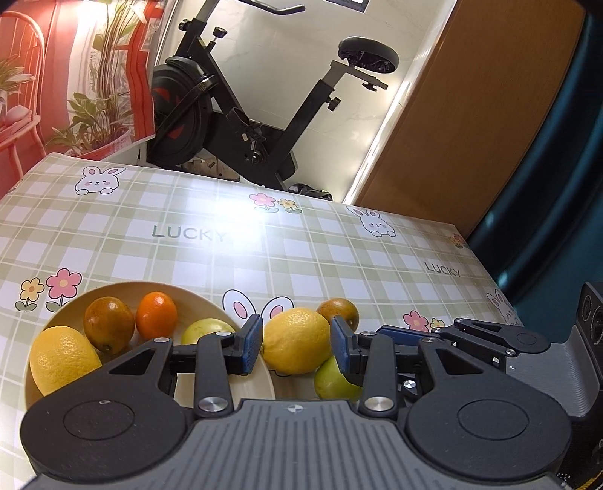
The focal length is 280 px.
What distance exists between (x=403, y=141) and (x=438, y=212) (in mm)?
201

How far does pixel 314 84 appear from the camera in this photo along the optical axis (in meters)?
1.052

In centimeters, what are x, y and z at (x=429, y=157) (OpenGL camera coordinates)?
(31.0, 22.4, -57.1)

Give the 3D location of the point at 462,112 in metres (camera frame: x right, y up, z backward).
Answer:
(0.367, 0.312, -0.483)

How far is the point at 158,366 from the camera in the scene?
7.3 centimetres

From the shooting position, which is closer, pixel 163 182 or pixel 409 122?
pixel 163 182

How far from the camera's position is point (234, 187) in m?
0.421

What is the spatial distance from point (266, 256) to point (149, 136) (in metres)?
0.975

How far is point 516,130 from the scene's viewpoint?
17.66 inches

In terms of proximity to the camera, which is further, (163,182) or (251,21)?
(251,21)

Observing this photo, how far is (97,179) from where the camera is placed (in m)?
0.325

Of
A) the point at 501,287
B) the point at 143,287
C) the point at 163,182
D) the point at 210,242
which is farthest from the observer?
the point at 501,287

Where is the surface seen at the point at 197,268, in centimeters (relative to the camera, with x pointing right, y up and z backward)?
(-10.4, -1.4, -28.4)

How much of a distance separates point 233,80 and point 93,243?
46.51 inches

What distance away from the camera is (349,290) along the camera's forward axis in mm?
335

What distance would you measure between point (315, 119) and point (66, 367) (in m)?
1.216

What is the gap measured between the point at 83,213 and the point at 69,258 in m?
0.076

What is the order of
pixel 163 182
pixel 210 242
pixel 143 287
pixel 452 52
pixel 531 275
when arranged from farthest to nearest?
1. pixel 531 275
2. pixel 452 52
3. pixel 163 182
4. pixel 210 242
5. pixel 143 287

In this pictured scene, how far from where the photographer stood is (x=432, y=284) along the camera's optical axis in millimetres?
403

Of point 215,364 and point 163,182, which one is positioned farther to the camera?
point 163,182

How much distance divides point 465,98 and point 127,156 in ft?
3.865

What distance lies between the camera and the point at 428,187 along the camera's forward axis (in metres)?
0.615

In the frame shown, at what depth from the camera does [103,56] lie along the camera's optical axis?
57.5cm
